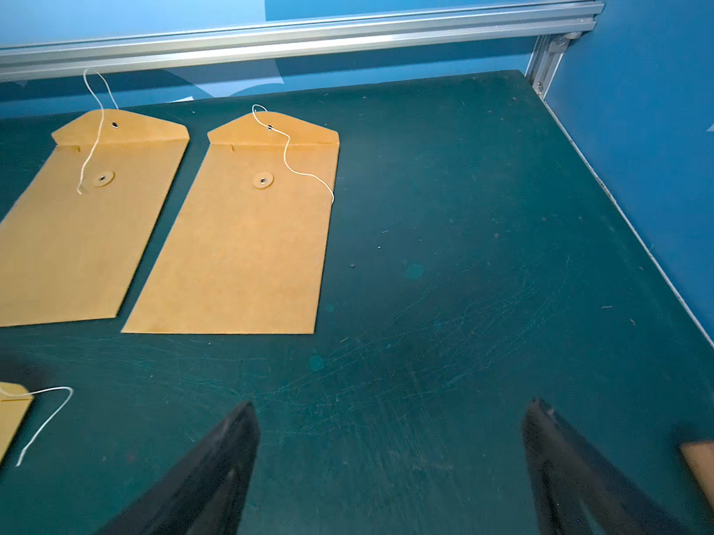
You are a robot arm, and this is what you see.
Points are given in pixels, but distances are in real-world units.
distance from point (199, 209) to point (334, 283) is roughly 187 mm
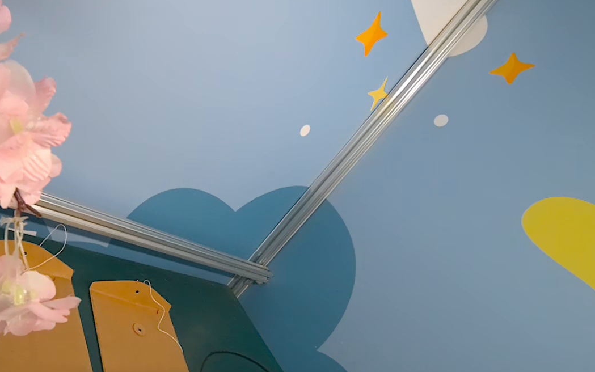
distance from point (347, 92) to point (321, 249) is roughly 323 mm
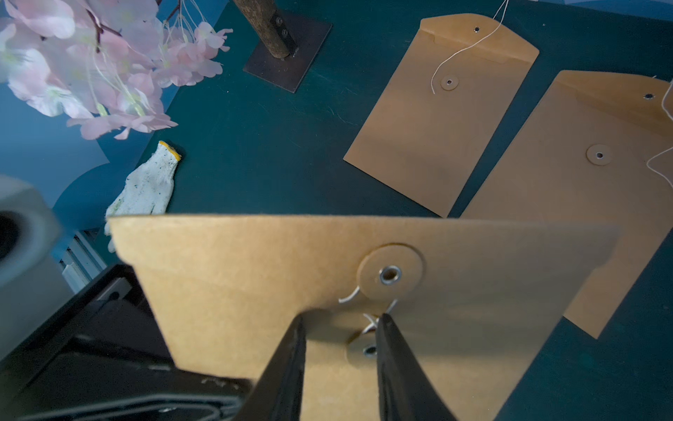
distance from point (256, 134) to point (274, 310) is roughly 422 mm
